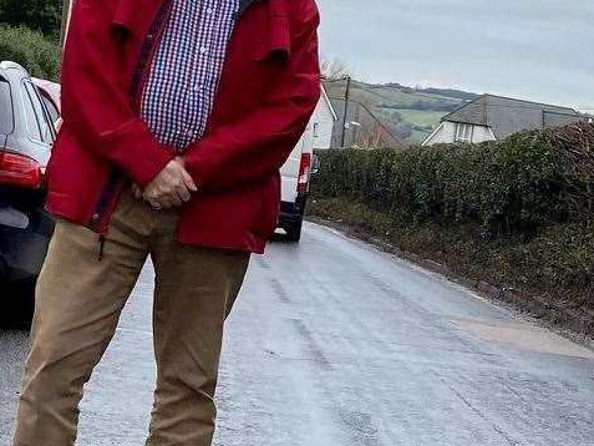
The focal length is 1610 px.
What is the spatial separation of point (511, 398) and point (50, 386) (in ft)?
19.9

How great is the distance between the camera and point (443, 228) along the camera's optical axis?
109 feet

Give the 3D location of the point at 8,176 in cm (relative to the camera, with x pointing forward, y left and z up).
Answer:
(914, 164, 26)

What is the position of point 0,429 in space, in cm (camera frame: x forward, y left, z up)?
(670, 124, -86)

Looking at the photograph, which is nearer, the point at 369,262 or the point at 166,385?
the point at 166,385

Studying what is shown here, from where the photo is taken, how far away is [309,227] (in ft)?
142

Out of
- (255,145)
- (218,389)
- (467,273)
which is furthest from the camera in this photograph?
(467,273)

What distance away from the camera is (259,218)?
16.1 feet

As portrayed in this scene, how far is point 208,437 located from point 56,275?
712 millimetres

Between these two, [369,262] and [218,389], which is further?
[369,262]

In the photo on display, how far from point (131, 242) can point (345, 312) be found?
34.4 feet

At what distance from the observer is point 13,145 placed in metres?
9.22

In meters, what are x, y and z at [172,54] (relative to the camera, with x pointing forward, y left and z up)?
(4.73, 0.37, 0.49)

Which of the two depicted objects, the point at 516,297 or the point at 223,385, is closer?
the point at 223,385

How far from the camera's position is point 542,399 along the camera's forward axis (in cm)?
1050

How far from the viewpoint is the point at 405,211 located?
39.1m

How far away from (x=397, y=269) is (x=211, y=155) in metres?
21.1

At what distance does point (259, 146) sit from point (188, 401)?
829 millimetres

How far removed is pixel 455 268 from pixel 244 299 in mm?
13170

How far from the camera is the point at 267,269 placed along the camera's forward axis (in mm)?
20210

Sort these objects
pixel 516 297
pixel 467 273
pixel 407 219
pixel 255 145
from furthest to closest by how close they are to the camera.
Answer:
pixel 407 219
pixel 467 273
pixel 516 297
pixel 255 145

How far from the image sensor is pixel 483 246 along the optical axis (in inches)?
1098

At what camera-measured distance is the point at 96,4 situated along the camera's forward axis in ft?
15.4
